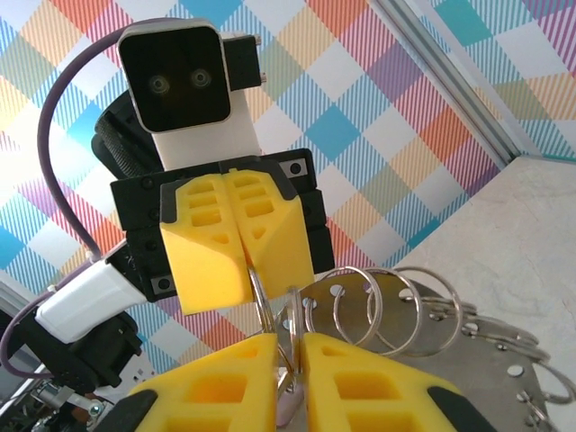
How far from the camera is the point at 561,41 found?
45.8cm

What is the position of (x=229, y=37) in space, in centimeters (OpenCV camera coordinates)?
(-2.4, -8.0, 15.6)

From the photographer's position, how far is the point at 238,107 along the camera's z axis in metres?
0.167

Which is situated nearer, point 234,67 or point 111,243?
point 234,67

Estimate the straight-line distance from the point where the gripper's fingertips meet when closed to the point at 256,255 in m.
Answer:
0.028

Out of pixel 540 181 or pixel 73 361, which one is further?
pixel 540 181

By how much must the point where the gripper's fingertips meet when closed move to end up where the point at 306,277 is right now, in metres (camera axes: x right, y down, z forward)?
(0.006, -0.014, 0.030)

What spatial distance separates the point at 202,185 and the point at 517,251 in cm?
57.0

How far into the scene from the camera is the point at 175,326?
85.4 cm

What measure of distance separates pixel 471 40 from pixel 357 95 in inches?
8.68

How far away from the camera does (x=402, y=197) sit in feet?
2.619

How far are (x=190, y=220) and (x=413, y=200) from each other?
757mm

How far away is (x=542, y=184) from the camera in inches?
24.02

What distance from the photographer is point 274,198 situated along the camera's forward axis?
128 millimetres

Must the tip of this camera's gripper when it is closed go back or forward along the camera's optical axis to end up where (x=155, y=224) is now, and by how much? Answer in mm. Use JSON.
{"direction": "forward", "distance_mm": 75}

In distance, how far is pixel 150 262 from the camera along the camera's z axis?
0.574 feet

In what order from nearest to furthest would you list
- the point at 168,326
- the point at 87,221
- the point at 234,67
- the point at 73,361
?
the point at 234,67 < the point at 73,361 < the point at 87,221 < the point at 168,326

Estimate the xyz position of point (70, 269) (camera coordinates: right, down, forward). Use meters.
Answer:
(-0.489, 0.120, 0.806)

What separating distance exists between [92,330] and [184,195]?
0.390 meters

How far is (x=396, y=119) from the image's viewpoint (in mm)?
752

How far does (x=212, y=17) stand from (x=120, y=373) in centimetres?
64.0

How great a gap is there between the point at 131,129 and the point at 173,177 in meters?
0.083

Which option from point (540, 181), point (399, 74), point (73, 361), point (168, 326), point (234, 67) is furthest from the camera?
point (168, 326)

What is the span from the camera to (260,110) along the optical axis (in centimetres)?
73.4

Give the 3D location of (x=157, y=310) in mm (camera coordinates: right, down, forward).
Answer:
(-303, 224, 842)

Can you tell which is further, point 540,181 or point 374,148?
point 374,148

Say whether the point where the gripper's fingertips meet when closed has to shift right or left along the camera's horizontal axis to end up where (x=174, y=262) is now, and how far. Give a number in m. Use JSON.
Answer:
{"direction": "left", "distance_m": 0.038}
